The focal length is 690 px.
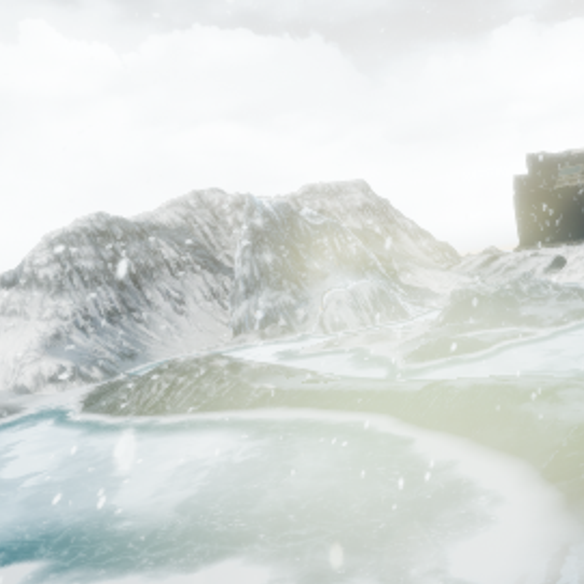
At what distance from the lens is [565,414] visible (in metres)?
8.58

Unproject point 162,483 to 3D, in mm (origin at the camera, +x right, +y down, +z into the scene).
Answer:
(-1839, 2910, 11089)

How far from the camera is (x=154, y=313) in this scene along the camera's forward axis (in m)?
25.5

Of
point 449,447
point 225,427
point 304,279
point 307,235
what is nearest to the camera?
point 449,447

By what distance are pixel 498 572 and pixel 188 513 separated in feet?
15.9

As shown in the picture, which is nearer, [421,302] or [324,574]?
[324,574]

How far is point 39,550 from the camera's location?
361 inches

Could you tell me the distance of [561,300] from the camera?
17.7 metres

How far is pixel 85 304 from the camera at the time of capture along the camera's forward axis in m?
24.3

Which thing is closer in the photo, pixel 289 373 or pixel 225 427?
pixel 225 427

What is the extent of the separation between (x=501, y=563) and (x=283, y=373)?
9.40 metres

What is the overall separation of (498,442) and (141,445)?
7313 millimetres

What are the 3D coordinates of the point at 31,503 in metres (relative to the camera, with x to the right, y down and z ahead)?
(-3.79, 3.20, 11.49)

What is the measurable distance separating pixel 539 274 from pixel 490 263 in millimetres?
3750

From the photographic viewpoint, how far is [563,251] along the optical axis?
2888cm

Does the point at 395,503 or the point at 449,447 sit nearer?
the point at 395,503

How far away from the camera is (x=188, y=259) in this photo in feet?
91.4

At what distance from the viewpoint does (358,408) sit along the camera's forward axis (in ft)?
38.9

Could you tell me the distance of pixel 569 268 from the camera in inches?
1012

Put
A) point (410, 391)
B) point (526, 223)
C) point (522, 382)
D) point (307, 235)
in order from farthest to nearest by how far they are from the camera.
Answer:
1. point (526, 223)
2. point (307, 235)
3. point (410, 391)
4. point (522, 382)

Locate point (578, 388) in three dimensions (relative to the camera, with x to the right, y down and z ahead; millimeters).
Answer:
(4159, 1422, 9409)

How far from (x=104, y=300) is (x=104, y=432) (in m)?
10.6

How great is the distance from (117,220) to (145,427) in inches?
590
